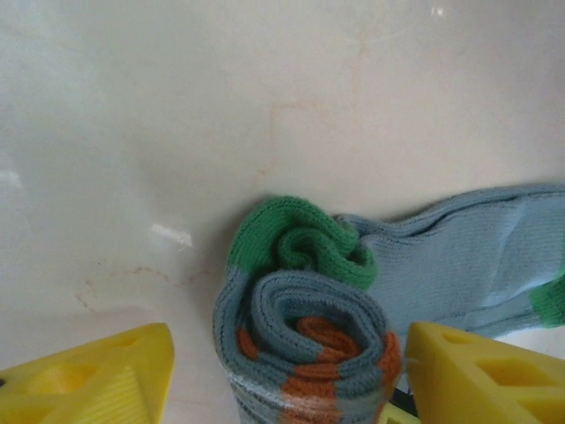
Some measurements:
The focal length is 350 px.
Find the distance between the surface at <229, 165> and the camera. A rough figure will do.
The depth is 0.09 metres.

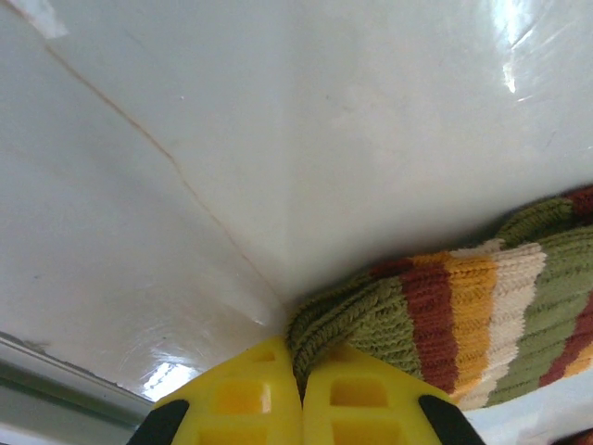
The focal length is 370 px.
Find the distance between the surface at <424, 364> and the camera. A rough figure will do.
The depth is 0.10 metres.

